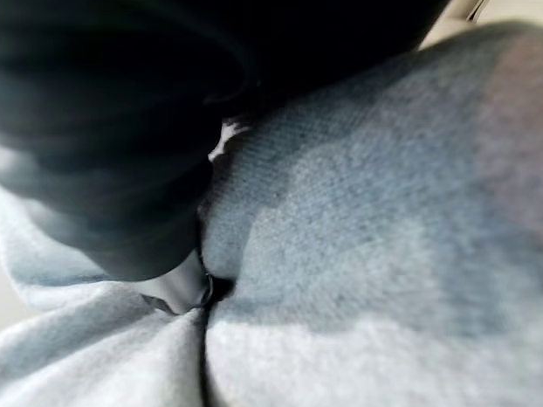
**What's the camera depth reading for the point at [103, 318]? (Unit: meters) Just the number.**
0.088

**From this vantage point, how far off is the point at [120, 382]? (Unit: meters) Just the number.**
0.068

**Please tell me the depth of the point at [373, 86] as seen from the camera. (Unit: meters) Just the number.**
0.052

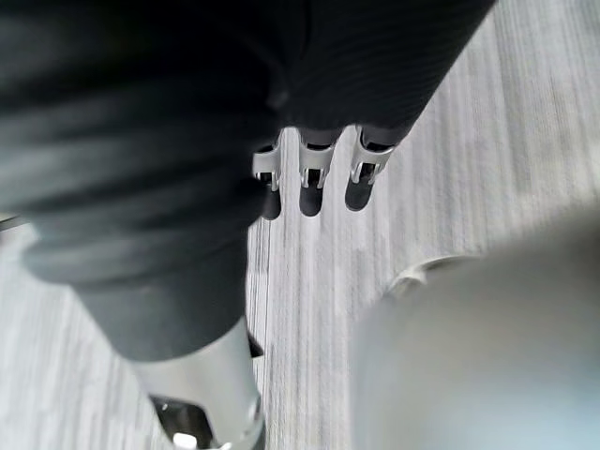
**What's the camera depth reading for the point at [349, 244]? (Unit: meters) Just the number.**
0.608

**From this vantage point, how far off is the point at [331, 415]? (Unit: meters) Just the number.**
0.567

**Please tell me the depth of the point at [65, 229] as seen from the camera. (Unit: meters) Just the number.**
0.049

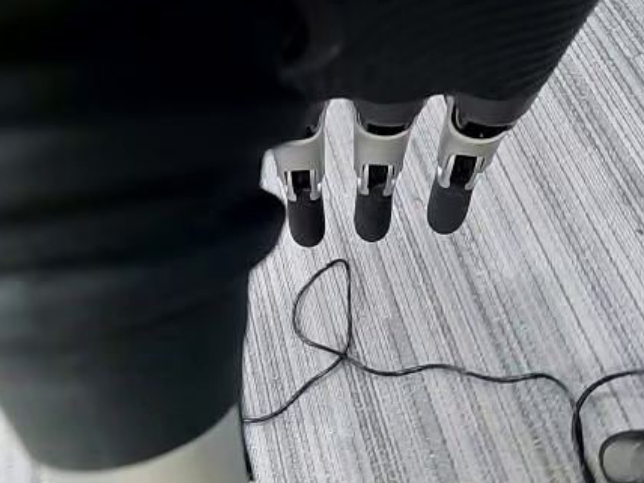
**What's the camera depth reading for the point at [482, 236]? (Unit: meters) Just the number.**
0.617

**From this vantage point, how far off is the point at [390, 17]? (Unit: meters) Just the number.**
0.065

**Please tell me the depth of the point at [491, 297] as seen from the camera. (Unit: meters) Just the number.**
0.586

